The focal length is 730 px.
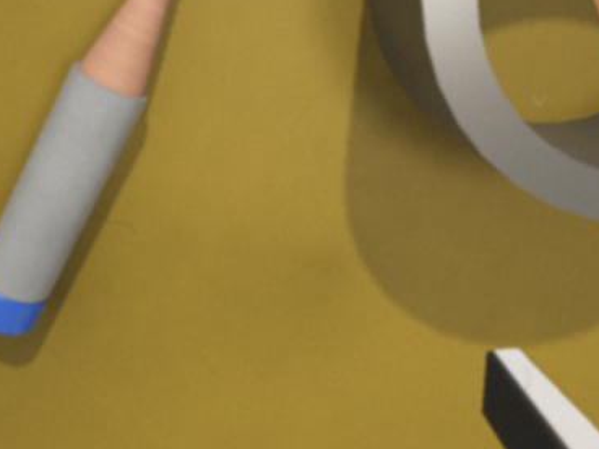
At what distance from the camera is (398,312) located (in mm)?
202

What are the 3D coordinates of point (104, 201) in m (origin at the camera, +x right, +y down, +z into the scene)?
(-0.049, -0.006, 0.182)

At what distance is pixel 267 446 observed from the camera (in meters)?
0.21

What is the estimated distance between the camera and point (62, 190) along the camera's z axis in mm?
161

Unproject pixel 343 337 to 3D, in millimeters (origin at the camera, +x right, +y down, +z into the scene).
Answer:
(12, 31, 203)

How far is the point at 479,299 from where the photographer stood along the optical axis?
203 mm

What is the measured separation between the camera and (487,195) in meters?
0.19

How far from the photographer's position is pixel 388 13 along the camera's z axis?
154mm

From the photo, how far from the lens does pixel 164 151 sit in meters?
0.18

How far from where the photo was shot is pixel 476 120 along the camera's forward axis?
0.442 feet
